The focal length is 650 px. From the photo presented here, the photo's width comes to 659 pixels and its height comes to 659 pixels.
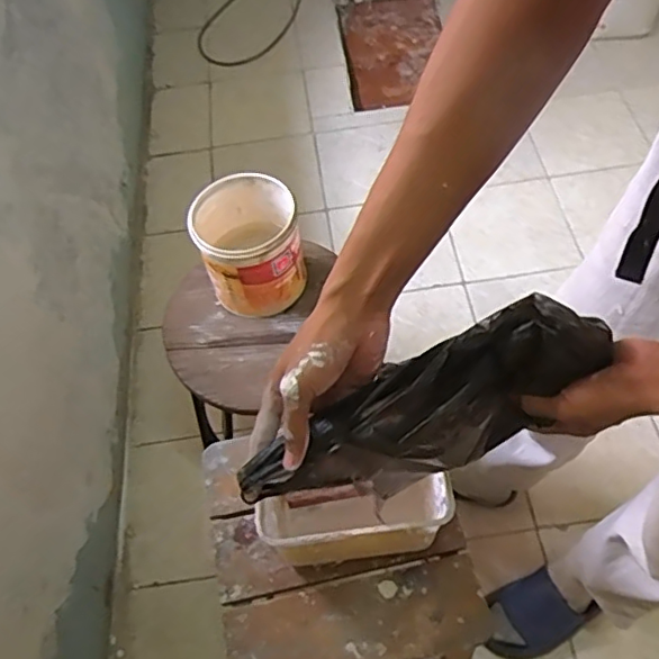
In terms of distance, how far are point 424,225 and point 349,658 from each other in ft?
1.65

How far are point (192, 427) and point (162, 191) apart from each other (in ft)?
2.31

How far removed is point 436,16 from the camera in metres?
2.15

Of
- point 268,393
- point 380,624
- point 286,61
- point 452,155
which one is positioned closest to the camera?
point 452,155

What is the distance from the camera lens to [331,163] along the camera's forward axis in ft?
5.87

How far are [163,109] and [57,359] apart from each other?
1049 mm

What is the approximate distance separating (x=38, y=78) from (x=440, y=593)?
1162 mm

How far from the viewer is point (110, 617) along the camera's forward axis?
1.23 metres

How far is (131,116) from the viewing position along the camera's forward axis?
1.77m

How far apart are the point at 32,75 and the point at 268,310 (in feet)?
2.19

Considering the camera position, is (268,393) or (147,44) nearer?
(268,393)

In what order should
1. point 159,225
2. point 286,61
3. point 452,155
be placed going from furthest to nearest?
point 286,61
point 159,225
point 452,155

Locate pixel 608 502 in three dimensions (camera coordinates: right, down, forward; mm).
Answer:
(538, 332, 1244)

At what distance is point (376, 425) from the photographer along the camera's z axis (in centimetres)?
49.4

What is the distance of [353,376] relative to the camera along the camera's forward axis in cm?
49.6

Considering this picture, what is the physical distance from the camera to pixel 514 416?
59.0 cm

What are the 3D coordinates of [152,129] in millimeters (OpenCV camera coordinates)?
(-520, -586, 1896)

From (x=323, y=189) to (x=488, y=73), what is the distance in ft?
4.49

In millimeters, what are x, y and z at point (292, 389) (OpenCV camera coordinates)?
(-26, 43, 458)

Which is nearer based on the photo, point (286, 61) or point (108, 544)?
point (108, 544)

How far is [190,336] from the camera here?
101.3 centimetres

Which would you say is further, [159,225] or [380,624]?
[159,225]

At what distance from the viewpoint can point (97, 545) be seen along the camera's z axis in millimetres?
1285
